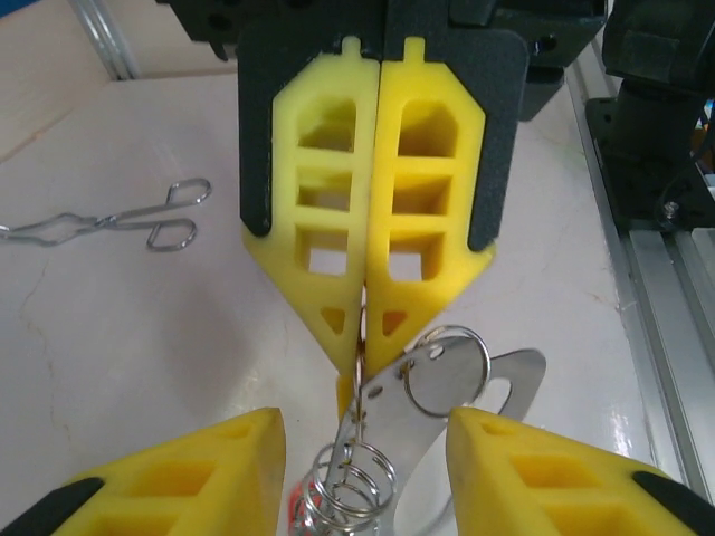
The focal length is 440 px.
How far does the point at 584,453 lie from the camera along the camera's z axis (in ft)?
0.229

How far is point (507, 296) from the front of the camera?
0.308 metres

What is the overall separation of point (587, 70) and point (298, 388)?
0.502m

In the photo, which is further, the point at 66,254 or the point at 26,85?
the point at 26,85

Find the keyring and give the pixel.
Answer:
(487,369)

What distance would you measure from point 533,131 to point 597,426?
312mm

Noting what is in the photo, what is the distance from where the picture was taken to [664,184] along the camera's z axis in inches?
13.87

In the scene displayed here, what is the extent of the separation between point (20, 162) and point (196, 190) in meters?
0.300

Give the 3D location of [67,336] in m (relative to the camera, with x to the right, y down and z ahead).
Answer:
(-0.228, 0.054, 0.341)

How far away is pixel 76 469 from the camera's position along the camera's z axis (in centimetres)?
26.4

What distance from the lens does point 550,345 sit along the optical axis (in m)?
0.277

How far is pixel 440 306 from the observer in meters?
0.089

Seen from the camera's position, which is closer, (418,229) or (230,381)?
(418,229)

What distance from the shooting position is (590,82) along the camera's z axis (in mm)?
500

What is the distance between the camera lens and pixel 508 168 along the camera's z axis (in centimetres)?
8.2

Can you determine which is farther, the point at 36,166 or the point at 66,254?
the point at 36,166

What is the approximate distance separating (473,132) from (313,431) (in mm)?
222

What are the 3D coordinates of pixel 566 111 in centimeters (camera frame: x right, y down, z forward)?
(22.2, -16.6, 46.4)
